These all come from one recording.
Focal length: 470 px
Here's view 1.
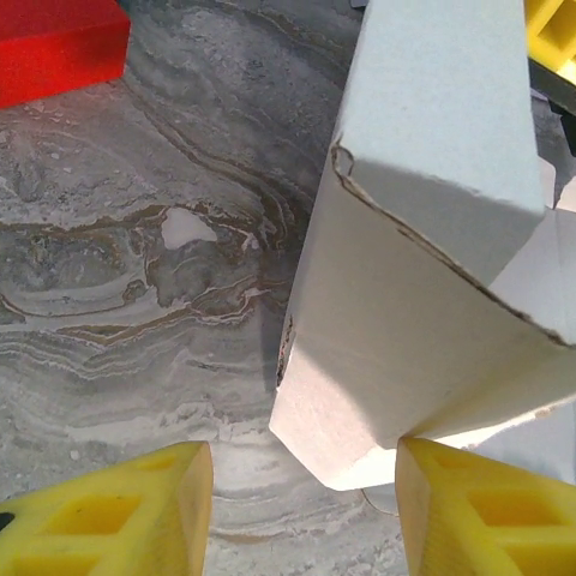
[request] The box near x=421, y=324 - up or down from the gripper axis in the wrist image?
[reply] Up.
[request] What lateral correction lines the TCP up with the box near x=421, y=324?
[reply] Right by 18 mm.
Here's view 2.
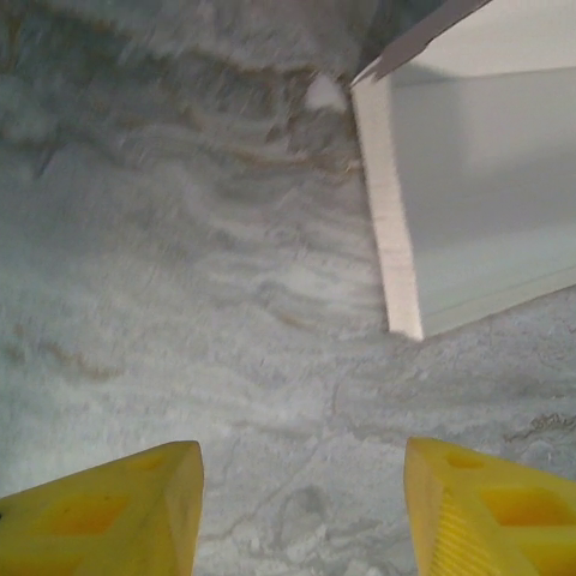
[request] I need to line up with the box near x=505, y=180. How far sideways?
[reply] Right by 124 mm.
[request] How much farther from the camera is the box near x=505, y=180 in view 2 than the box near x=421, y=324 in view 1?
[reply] 214 mm.
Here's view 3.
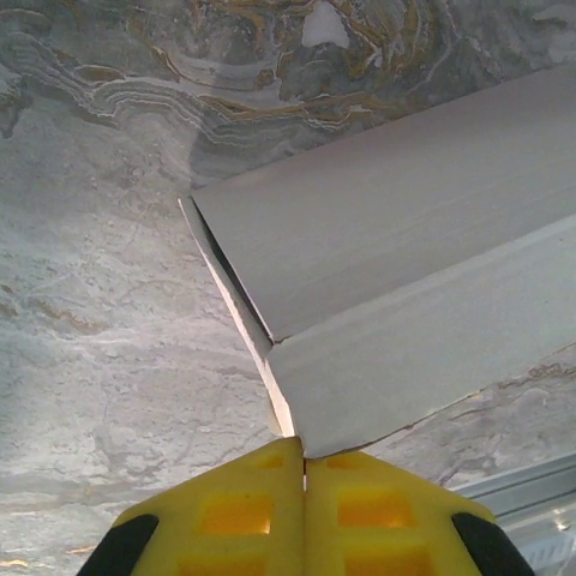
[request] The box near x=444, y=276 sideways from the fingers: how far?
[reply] Right by 30 mm.
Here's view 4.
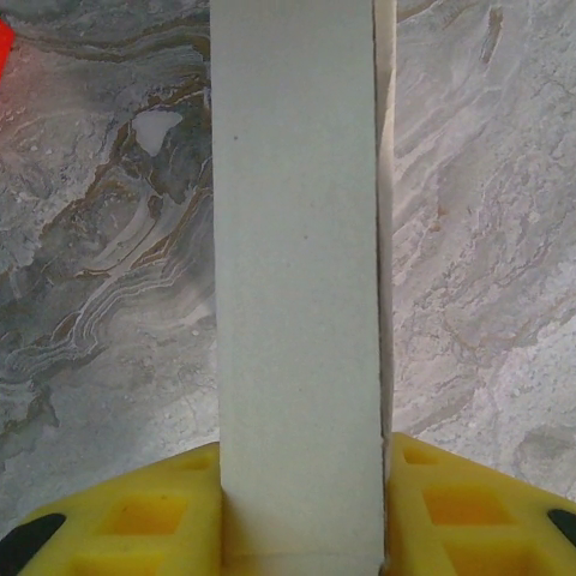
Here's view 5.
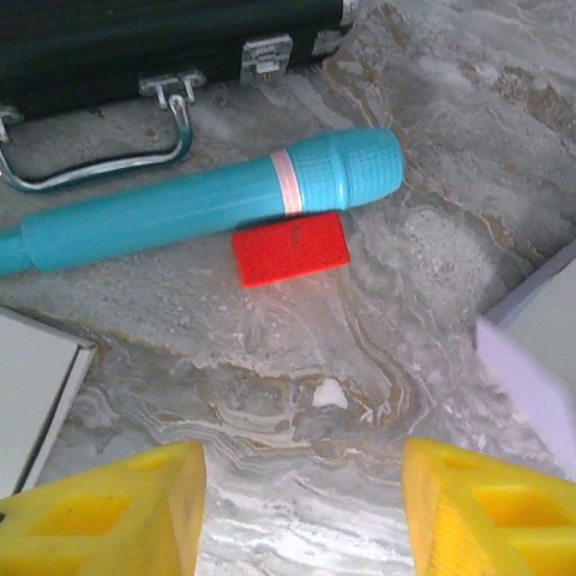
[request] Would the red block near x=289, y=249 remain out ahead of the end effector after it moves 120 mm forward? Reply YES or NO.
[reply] YES.
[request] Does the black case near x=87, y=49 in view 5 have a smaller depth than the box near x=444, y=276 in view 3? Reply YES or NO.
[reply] NO.
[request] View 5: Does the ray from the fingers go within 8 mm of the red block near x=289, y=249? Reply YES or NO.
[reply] NO.
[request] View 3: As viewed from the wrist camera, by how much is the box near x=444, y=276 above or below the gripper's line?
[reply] Up by 31 mm.
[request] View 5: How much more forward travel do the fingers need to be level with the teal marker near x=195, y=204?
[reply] About 169 mm.
